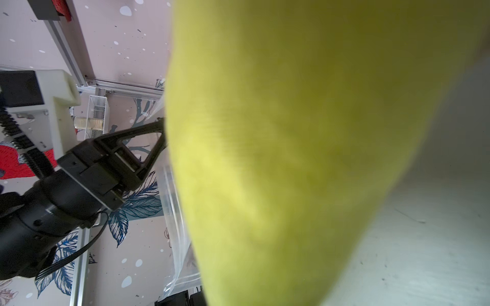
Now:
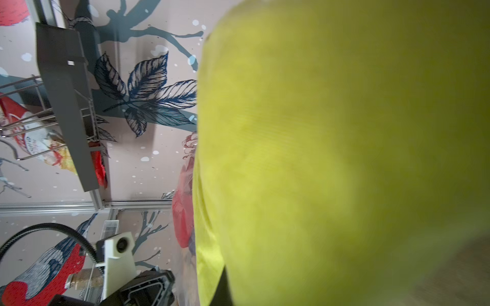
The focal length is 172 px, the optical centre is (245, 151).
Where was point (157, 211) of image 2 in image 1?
[152, 101]
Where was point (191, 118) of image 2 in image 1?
out of view
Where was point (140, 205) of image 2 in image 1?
[132, 90]
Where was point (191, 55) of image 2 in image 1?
out of view
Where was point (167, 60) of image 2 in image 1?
out of view
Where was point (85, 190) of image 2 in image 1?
[36, 13]
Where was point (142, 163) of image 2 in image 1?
[123, 19]
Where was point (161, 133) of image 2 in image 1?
out of view
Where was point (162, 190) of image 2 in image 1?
[155, 74]
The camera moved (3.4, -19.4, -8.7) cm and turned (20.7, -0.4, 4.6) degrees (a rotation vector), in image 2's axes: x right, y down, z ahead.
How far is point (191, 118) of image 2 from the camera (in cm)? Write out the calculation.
Match in image 1: out of view, so can't triangulate
Estimated depth ~ 62.8 cm
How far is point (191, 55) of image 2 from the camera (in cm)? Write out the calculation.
Match in image 1: out of view, so can't triangulate
Estimated depth ~ 47.5 cm
